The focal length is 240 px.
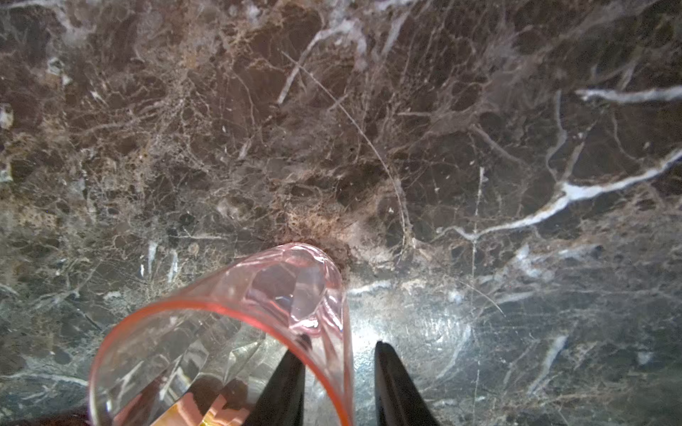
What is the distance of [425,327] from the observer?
0.15 meters

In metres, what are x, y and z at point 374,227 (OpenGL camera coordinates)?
(0.022, -0.004, -0.145)

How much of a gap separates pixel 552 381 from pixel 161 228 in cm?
27.0

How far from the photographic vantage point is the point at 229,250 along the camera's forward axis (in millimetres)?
160

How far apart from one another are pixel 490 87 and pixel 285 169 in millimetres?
118

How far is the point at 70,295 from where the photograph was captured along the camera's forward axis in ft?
0.60

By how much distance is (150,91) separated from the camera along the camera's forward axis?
0.15 metres

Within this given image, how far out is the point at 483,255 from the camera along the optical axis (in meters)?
0.14

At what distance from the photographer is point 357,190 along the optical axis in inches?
5.60

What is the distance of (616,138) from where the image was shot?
121 millimetres

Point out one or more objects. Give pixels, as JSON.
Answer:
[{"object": "pink glass", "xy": [258, 313]}]

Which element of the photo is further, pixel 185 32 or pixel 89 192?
pixel 89 192

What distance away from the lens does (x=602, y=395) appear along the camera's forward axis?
147mm

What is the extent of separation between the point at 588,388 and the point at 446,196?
0.472 feet

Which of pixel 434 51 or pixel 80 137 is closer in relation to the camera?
pixel 434 51

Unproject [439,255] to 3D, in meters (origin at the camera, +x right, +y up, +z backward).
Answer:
(0.061, -0.020, -0.143)

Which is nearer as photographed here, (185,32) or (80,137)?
(185,32)

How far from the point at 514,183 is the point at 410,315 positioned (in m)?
0.09
